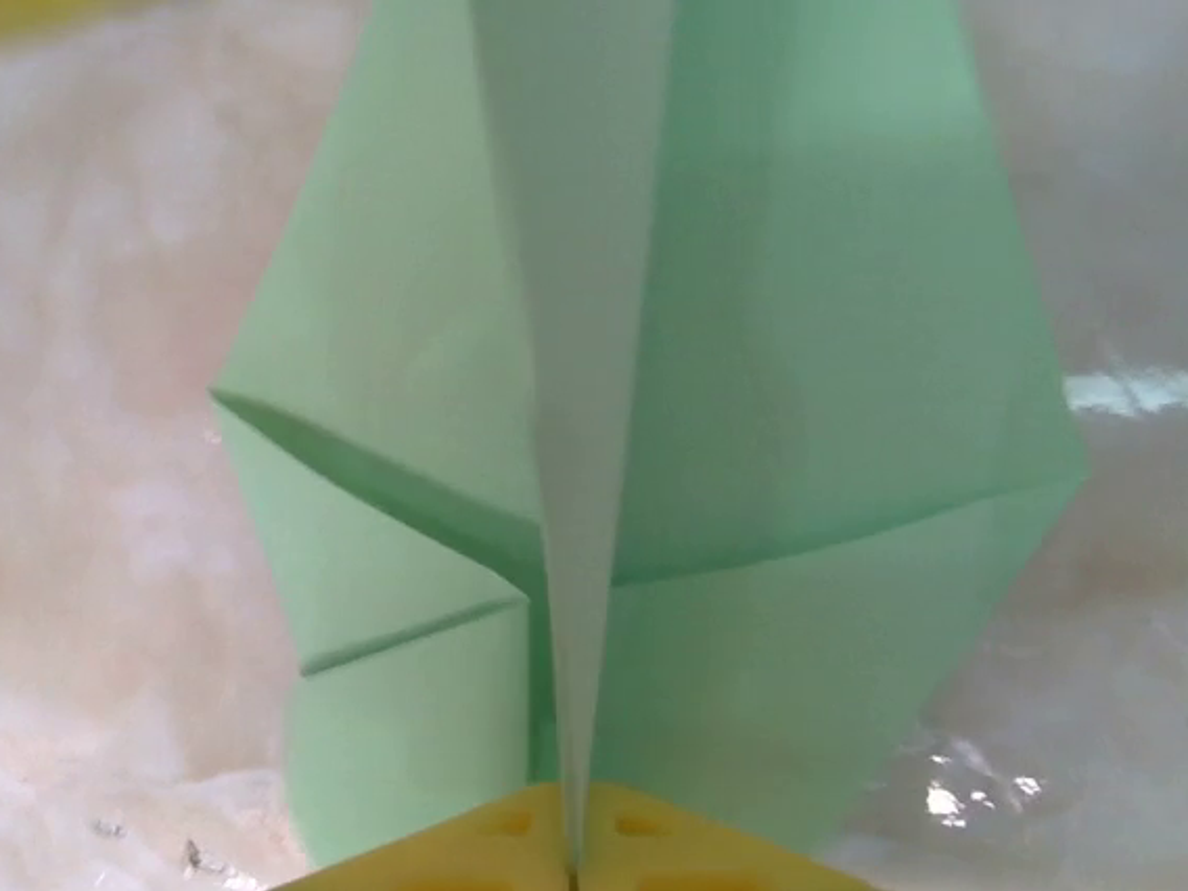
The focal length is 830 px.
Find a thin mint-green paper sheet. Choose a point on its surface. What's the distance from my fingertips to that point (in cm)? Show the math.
Where the fingertips would meet: pixel (579, 821), depth ~ 9.3 cm
Thin mint-green paper sheet: pixel (641, 375), depth ~ 9.9 cm
Ahead = object depth - fingertip depth = 9.9 - 9.3 = 0.6 cm
Right of the fingertips ~ 0.7 cm
Down from the fingertips ~ -5.2 cm
Straight-line distance = sqrt(ahead**2 + right**2 + down**2) = sqrt(0.6**2 + 0.7**2 + (-5.2)**2) = 5.3 cm
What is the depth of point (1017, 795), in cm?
9.9
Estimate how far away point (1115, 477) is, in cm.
9.2
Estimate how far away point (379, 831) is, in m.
0.114
